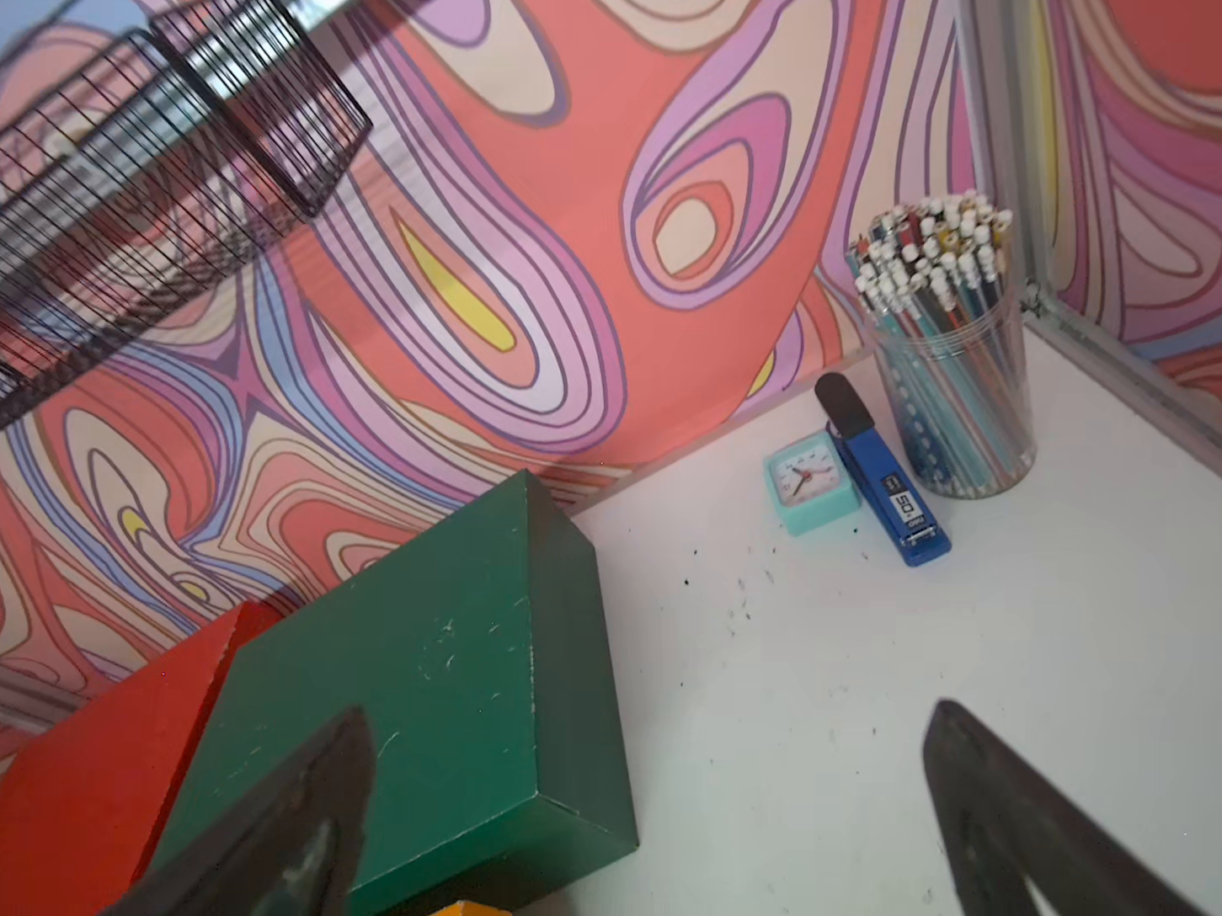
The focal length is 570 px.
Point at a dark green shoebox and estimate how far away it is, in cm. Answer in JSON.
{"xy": [458, 638], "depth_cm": 40.2}
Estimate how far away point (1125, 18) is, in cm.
31.0
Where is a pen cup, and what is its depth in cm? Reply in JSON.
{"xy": [952, 375], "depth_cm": 34.4}
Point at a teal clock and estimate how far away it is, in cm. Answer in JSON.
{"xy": [807, 477], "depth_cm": 46.2}
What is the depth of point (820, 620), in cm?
41.0
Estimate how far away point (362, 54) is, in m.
0.398
